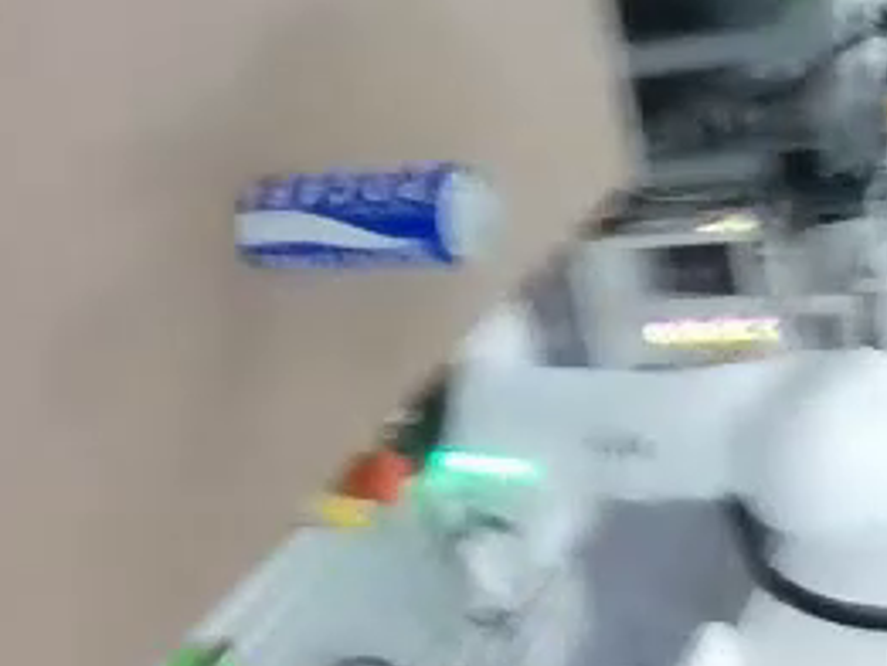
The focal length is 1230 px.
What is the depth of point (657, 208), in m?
3.038
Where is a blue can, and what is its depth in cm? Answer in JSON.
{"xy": [412, 212], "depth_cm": 60.0}
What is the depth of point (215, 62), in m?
0.638
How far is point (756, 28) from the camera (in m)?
2.597
